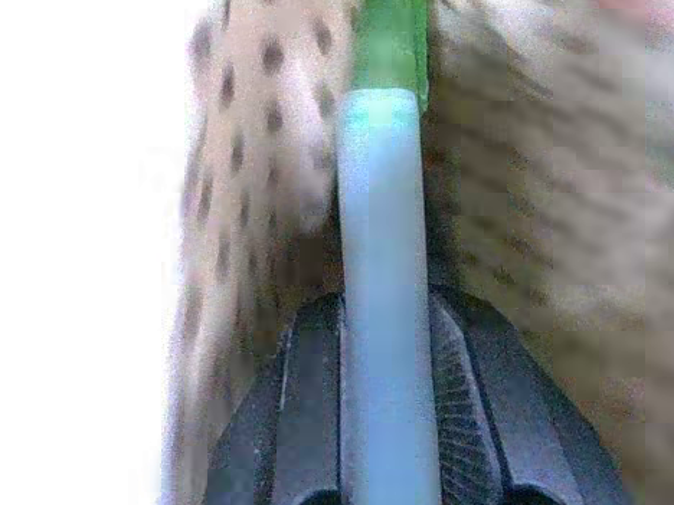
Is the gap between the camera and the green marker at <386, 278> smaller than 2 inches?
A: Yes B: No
B
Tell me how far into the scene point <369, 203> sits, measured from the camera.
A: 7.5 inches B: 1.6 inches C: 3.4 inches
C
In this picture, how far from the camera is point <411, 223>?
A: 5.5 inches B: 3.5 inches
B
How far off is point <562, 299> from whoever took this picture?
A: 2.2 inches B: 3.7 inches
B
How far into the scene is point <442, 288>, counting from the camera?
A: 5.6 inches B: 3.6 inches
B
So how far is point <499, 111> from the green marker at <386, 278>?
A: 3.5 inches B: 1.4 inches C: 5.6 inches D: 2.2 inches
B
